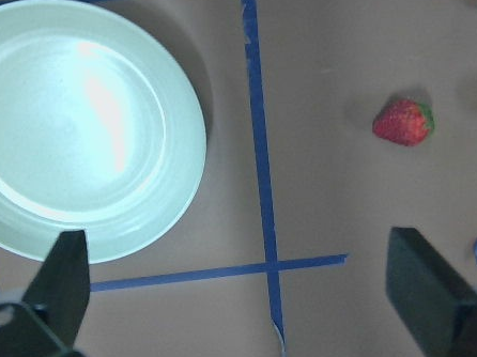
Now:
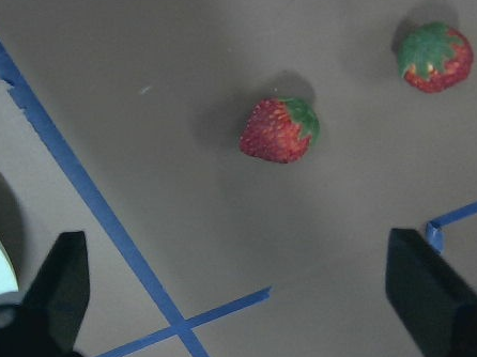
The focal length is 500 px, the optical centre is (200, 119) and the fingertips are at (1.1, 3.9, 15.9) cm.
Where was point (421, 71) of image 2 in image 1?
out of view
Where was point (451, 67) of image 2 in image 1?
out of view
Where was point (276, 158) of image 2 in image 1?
[401, 139]
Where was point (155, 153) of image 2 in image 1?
[314, 117]
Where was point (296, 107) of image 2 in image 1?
[424, 108]
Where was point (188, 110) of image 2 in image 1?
[348, 93]
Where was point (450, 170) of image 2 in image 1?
out of view
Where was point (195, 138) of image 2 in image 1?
[344, 115]
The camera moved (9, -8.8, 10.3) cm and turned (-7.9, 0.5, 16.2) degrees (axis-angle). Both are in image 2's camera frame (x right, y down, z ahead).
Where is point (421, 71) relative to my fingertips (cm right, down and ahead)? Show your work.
Match in image 1: out of view, so can't triangulate
Estimated depth ~ 22.2 cm
Right of the camera = (x - centre x) * depth / focal length = (421 - 200) * 22.2 / 500 = 9.8 cm
Down from the camera = (y - centre y) * depth / focal length = (71 - 119) * 22.2 / 500 = -2.1 cm
From the fingertips = (right, down, depth) - fingertips = (9.8, -2.1, 22.2) - (1.1, 3.9, 15.9) = (8.7, -6.0, 6.3) cm
Between the fingers? no
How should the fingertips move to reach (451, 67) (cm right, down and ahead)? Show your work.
Match in image 1: out of view, so can't triangulate
Estimated depth ~ 21.7 cm
Right of the camera = (x - centre x) * depth / focal length = (451 - 200) * 21.7 / 500 = 10.9 cm
Down from the camera = (y - centre y) * depth / focal length = (67 - 119) * 21.7 / 500 = -2.3 cm
From the fingertips = (right, down, depth) - fingertips = (10.9, -2.3, 21.7) - (1.1, 3.9, 15.9) = (9.8, -6.2, 5.8) cm
Between the fingers? no
